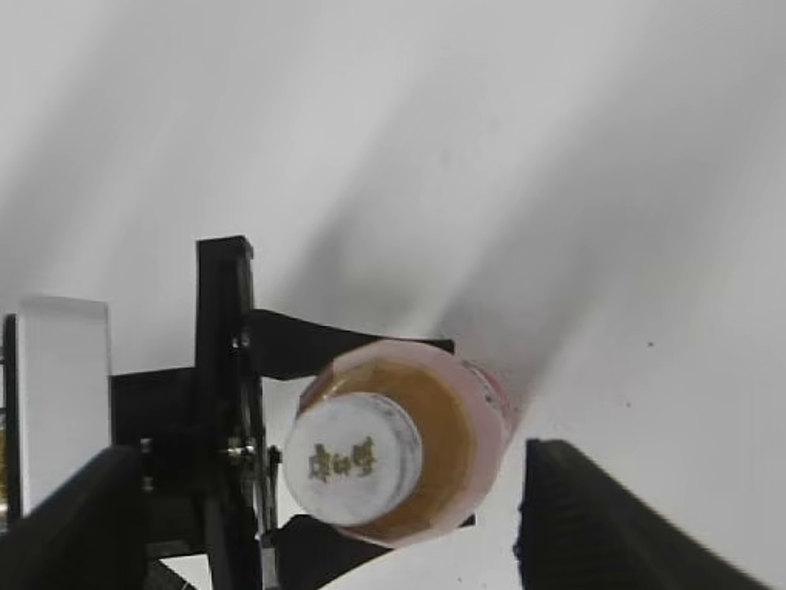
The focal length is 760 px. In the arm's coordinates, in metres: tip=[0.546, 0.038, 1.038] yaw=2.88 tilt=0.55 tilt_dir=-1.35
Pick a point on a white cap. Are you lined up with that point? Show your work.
White cap: pixel (354, 456)
Spot straight below the gripper: (386, 471)
Error right in the picture ≈ -0.007 m
Error up in the picture ≈ 0.003 m
Picture right, in the arm's axes = (cos(yaw), sin(yaw)) = (cos(2.88), sin(2.88)) = (-0.966, 0.259)
Picture up, in the arm's axes = (-sin(yaw), cos(yaw)) = (-0.259, -0.966)
Move = error right × picture right + error up × picture up = -0.007 × (-0.966, 0.259) + 0.003 × (-0.259, -0.966) = (0.006, -0.005) m
New position = tip + move = (0.546, 0.038) + (0.006, -0.005) = (0.552, 0.033) m
Distance to move = √(0.006² + (-0.005)²) = 0.008 m
Lined up (within 0.02 m)? 0.008 < 0.02, so yes
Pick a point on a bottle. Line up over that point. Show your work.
Bottle: pixel (402, 433)
Spot straight below the gripper: (386, 471)
Error right in the picture ≈ 0.002 m
Error up in the picture ≈ 0.008 m
Picture right, in the arm's axes = (cos(yaw), sin(yaw)) = (cos(2.88), sin(2.88)) = (-0.966, 0.259)
Picture up, in the arm's axes = (-sin(yaw), cos(yaw)) = (-0.259, -0.966)
Move = error right × picture right + error up × picture up = 0.002 × (-0.966, 0.259) + 0.008 × (-0.259, -0.966) = (-0.004, -0.007) m
New position = tip + move = (0.546, 0.038) + (-0.004, -0.007) = (0.542, 0.031) m
Distance to move = √((-0.004)² + (-0.007)²) = 0.008 m
Lined up to begin with (within 0.02 m)? 0.008 < 0.02, so yes
